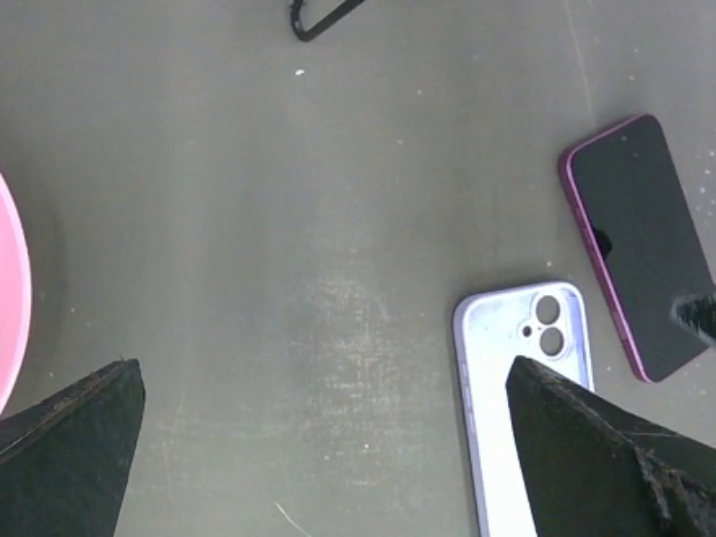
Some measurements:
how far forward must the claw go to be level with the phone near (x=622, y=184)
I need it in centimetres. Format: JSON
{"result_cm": 19.3}
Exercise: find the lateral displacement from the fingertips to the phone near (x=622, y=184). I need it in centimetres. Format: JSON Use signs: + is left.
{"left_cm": -16.6}
